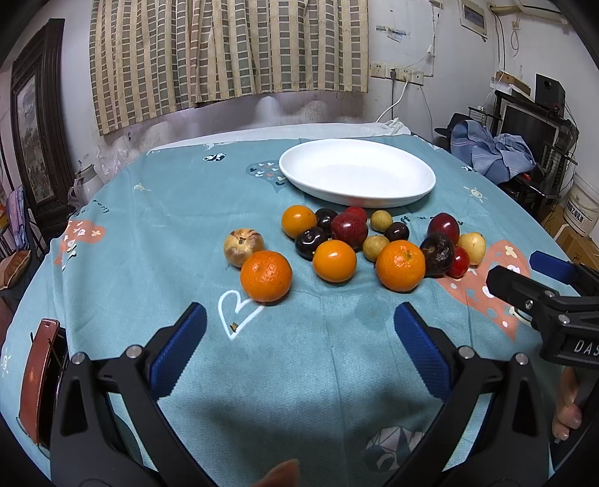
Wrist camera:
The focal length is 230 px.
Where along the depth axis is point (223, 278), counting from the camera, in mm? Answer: 212 mm.
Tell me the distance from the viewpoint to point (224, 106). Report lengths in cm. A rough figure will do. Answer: 97 cm.
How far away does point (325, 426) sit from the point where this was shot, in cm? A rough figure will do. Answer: 11 cm.
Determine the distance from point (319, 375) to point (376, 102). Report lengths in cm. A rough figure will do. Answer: 128 cm.
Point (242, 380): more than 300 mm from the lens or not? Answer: No.
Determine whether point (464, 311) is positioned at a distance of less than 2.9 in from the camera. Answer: No.
